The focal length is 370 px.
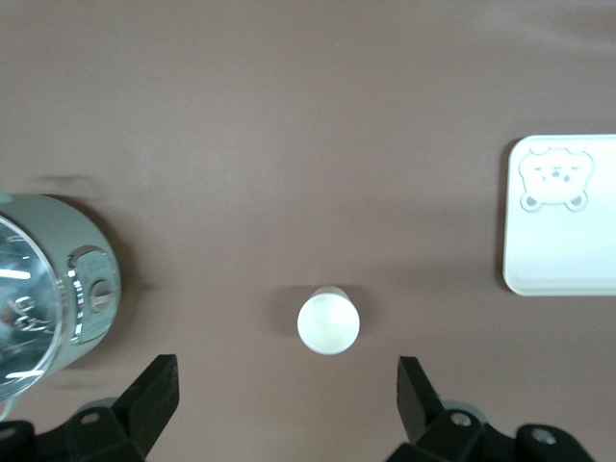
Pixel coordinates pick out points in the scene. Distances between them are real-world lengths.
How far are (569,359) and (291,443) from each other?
1.429 feet

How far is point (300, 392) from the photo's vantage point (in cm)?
56.3

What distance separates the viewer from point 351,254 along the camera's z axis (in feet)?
1.760

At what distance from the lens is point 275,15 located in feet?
1.645

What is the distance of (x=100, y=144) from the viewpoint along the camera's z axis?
527 mm

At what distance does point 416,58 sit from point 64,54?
0.486 m

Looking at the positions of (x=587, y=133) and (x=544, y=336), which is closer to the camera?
(x=587, y=133)

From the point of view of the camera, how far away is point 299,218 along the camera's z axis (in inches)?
20.96

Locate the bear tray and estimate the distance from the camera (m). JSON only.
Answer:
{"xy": [564, 217], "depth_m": 0.519}

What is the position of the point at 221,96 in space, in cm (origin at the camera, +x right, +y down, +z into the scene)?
(-12.4, -19.2, 51.5)

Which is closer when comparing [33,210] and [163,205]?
[33,210]

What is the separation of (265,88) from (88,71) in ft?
0.817

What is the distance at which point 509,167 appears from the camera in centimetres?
51.2

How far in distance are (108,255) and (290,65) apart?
35.8cm

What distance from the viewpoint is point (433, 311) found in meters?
0.543

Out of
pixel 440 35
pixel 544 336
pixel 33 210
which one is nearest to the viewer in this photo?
pixel 33 210

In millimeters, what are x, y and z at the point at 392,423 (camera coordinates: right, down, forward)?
(124, 286, 565)

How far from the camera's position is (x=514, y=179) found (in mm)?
514
